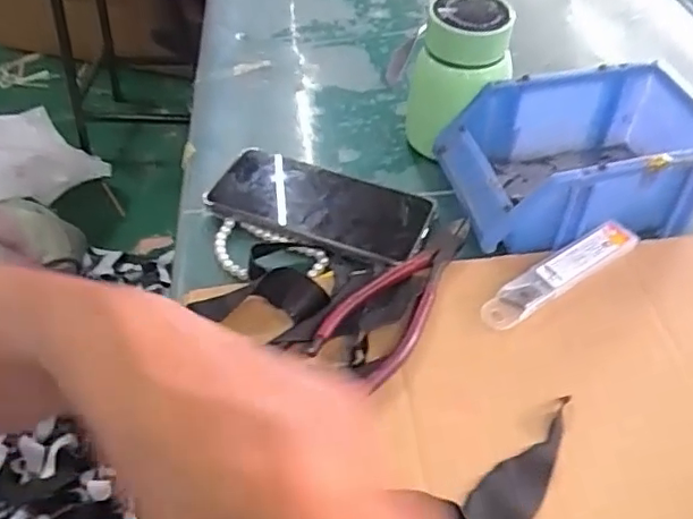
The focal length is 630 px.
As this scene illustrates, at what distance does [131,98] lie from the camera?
2.110 meters

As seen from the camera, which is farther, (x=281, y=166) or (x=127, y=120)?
(x=127, y=120)

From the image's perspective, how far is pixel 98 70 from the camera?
208.9 cm

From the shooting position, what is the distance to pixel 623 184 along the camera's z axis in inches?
16.45

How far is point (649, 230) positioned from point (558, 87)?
5.01 inches

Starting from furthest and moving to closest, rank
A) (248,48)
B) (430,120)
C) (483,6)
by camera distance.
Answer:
1. (248,48)
2. (430,120)
3. (483,6)

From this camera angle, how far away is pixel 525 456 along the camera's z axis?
33.7 centimetres

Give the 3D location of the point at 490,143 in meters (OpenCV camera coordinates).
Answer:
(0.114, -0.092, 0.502)

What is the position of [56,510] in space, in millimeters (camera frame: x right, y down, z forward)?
(-473, 409, 1031)

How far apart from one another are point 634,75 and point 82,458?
98.2cm

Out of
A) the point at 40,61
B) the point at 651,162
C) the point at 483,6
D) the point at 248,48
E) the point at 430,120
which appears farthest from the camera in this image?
the point at 40,61

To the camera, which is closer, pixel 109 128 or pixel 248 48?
pixel 248 48

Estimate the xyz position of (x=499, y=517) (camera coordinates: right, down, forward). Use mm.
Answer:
(77, 130, 319)

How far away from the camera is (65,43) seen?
207.2 cm

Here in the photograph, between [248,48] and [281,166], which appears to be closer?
[281,166]

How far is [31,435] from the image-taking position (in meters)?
1.036

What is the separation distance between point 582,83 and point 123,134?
1.596 meters

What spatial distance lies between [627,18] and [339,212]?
468 mm

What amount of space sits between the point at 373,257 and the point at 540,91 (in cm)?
18.6

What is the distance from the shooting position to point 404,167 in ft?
1.744

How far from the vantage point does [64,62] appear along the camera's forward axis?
2164 millimetres

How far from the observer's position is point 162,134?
1870 mm

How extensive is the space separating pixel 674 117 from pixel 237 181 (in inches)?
14.28
